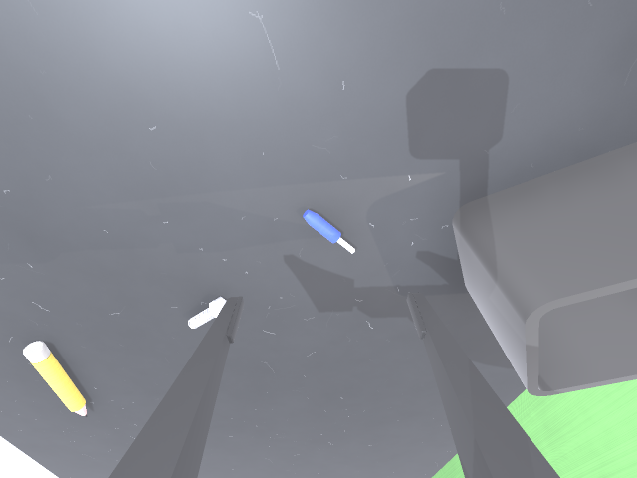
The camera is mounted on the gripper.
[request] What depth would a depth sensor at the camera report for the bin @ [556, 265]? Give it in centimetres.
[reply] 12.9cm.
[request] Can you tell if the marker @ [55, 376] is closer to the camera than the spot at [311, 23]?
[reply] No.
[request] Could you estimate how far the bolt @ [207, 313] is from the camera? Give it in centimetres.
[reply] 23.3cm.
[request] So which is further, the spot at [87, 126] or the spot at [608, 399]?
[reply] The spot at [608, 399].
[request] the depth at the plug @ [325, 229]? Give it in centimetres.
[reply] 18.7cm.
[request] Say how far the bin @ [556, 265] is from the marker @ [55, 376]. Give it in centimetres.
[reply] 42.7cm.
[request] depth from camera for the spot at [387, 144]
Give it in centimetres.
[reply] 16.4cm.
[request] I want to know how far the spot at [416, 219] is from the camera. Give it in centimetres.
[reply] 19.4cm.
